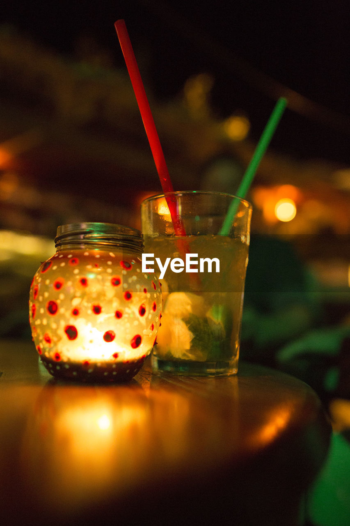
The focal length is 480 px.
In this photo, of the red polka dot jar at [94, 304] and the glass base of tumbler, the more distant one is the glass base of tumbler.
The estimated distance from the glass base of tumbler at [194, 367] to the red drinking straw at [149, 124] is 13.6 cm.
The image puts the jar neck rim at a depth of 23.5 cm.
Seen from the camera, the green drinking straw at [255, 163] lies at a depth of 28.6 cm.
The distance of the red polka dot jar at [94, 304] from the surface at [225, 267] is about 8.4 cm.
